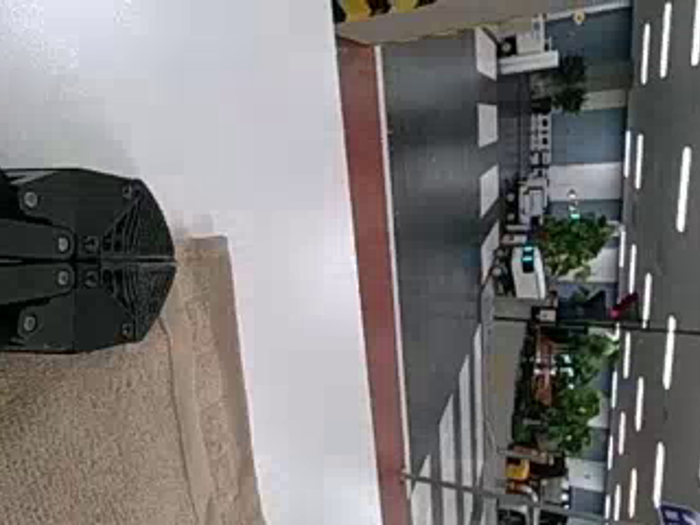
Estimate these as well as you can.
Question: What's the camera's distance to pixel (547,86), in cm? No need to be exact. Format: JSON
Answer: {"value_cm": 1268}

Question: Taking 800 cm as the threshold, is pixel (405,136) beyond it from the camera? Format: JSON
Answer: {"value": false}

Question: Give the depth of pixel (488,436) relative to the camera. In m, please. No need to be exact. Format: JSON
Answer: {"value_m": 7.33}

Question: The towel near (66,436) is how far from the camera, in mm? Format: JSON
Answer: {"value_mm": 170}

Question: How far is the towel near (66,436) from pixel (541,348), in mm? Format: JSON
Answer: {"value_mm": 12745}

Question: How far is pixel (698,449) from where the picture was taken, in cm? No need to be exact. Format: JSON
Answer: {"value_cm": 609}

